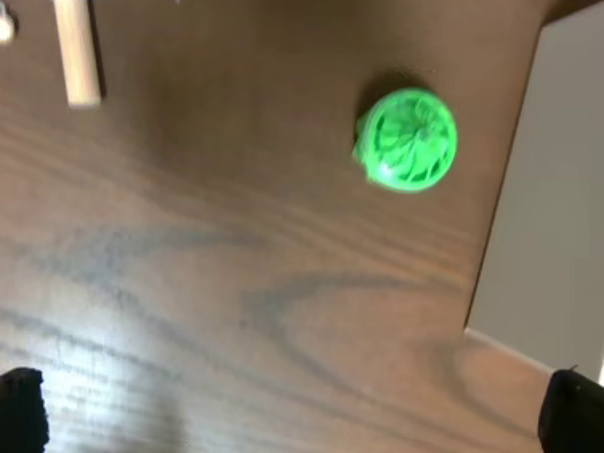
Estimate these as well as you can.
Operator: How far forward, along the gripper's axis, is the green round toy at (x=404, y=151) from the tips of the jaws? I need it in cm.
Robot: Approx. 18.3 cm.
Operator: Side offset from my fingertips to the green round toy at (x=404, y=151)? I need it in cm.
Robot: 6.1 cm to the right.
